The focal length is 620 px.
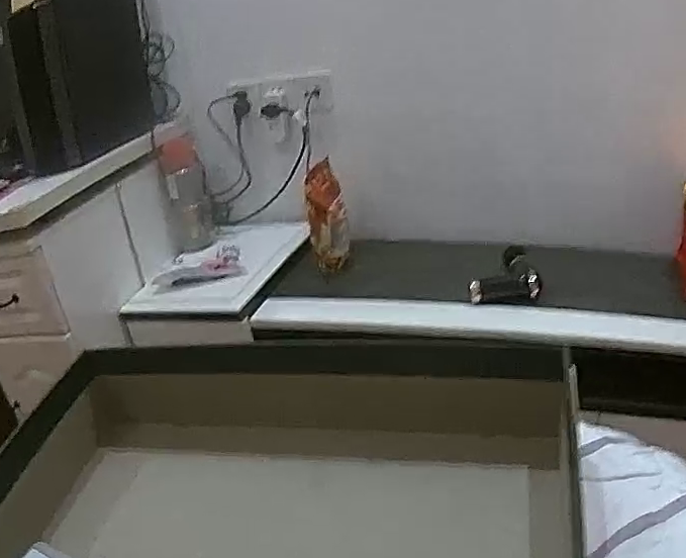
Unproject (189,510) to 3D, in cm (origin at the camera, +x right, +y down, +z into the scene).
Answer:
(-8.2, 11.3, 29.7)

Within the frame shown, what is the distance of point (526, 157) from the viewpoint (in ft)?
4.04

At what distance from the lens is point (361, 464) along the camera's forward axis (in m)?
0.31

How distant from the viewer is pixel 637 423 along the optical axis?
957 mm

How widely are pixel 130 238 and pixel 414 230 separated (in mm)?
616

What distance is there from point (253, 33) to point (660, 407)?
1.12 m

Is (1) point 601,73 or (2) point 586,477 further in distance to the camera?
(1) point 601,73

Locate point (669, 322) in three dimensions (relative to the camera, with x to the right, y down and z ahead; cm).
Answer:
(54.7, 5.6, 95.4)

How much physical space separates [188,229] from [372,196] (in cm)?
42.4

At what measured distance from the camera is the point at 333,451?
31.9 cm

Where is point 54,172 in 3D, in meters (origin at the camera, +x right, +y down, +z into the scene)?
(-0.607, -0.251, 1.203)

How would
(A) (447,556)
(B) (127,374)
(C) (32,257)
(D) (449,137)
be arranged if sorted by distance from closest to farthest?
(A) (447,556) → (B) (127,374) → (C) (32,257) → (D) (449,137)

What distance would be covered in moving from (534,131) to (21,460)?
1.13 m

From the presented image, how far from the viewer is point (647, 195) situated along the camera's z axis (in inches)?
46.13

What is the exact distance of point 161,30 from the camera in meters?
1.37

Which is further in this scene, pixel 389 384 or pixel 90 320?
pixel 90 320

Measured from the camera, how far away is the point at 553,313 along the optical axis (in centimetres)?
102.5

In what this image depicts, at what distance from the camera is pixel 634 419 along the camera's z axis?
0.96m

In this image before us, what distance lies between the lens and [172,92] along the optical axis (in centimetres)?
142.8

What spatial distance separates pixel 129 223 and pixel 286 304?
40.2cm

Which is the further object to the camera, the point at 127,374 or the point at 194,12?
the point at 194,12

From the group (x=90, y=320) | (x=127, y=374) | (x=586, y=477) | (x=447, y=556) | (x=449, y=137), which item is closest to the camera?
(x=447, y=556)

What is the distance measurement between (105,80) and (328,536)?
4.018 ft
